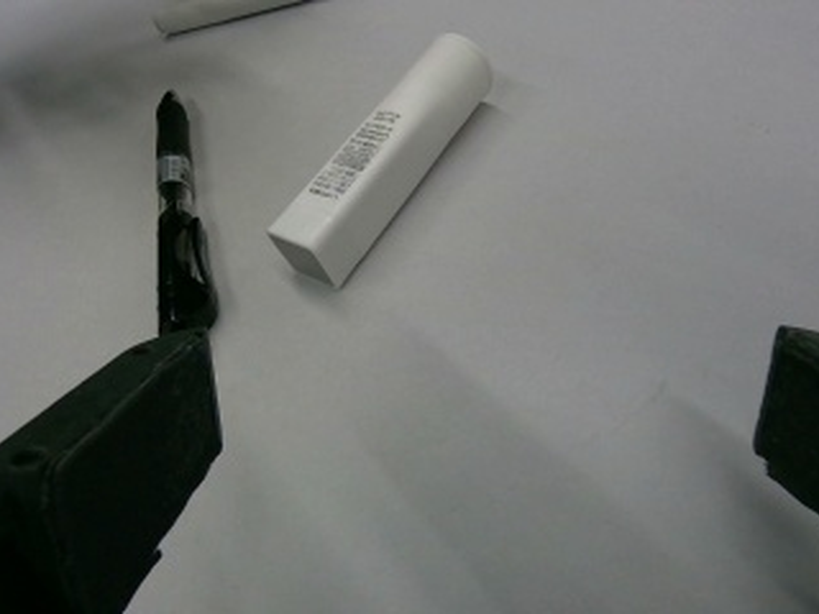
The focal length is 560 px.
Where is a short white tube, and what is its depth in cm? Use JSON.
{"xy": [328, 228], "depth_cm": 14.7}
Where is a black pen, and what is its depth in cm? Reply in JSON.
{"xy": [185, 290], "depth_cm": 16.2}
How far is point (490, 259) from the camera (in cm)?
15.2
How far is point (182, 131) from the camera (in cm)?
21.7
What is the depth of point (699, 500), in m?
0.106
